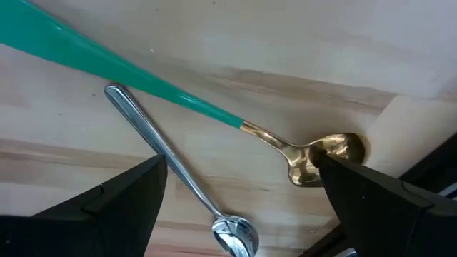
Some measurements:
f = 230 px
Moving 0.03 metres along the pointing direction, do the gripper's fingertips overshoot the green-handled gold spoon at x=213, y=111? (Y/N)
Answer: Y
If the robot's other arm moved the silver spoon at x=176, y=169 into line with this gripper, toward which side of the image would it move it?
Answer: Right
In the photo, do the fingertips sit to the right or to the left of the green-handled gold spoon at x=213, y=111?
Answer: Right
